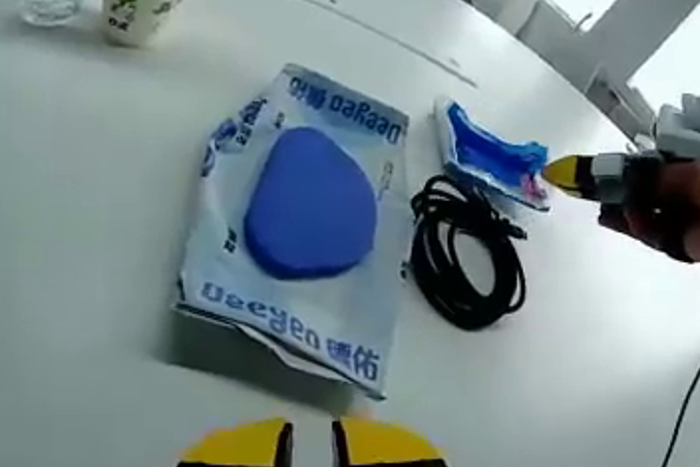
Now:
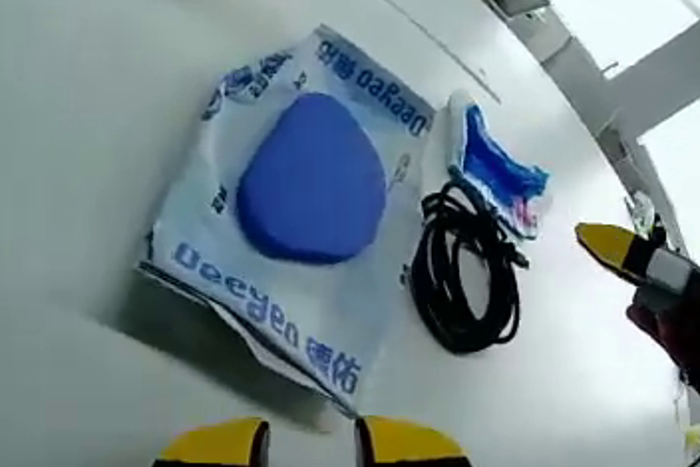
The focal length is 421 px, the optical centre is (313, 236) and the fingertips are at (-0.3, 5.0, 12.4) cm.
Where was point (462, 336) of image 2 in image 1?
[470, 313]
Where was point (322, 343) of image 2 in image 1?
[341, 341]
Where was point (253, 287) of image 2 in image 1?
[272, 306]
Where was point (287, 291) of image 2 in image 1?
[302, 304]
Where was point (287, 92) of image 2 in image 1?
[269, 133]
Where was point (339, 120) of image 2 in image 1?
[320, 146]
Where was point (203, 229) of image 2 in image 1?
[221, 267]
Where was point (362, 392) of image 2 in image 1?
[384, 376]
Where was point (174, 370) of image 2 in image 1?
[220, 387]
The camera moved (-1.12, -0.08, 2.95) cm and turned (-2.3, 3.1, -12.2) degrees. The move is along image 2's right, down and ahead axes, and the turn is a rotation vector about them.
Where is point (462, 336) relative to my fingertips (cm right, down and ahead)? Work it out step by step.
In image 1: (470, 313)
Lens distortion: small
With the camera's turn undone = (470, 313) rotated by (2.3, -3.1, 12.2) degrees = (426, 323)
Disparity in x = 426 - 462 = -36 px
Pixels from centre = 426 - 313 = 113 px
Depth = (focal length * move right - pixels from centre * move ahead) / disparity = (421 * (-1.12) - 113 * 2.95) / (-36) = (-471.52 - 333.35) / (-36) = -804.87 / (-36) = 22.4 cm
Right of the camera: about 8.5 cm
Down from the camera: about 5.7 cm
Offset = (right, down, depth) - fingertips = (8.5, 5.7, 22.4) - (-0.3, 5.0, 12.4) = (8.8, 0.7, 10.0) cm
Would the fingertips close on that exact spot? no
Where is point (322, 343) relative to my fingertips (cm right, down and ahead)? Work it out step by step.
In image 1: (341, 341)
Lens distortion: small
With the camera's turn undone = (341, 341) rotated by (2.3, -3.1, 12.2) degrees = (297, 324)
Disparity in x = 297 - 322 = -25 px
Pixels from centre = 297 - 313 = -16 px
Depth = (focal length * move right - pixels from centre * move ahead) / disparity = (421 * (-1.12) - (-16) * 2.95) / (-25) = (-471.52 - (-47.2)) / (-25) = -424.32 / (-25) = 17.0 cm
Right of the camera = (x - centre x) * depth / focal length = (322 - 313) * 17.0 / 421 = 0.4 cm
Down from the camera = (y - centre y) * depth / focal length = (343 - 236) * 17.0 / 421 = 4.3 cm
Offset = (right, down, depth) - fingertips = (0.4, 4.3, 17.0) - (-0.3, 5.0, 12.4) = (0.7, -0.7, 4.6) cm
Would the fingertips close on that exact spot? no
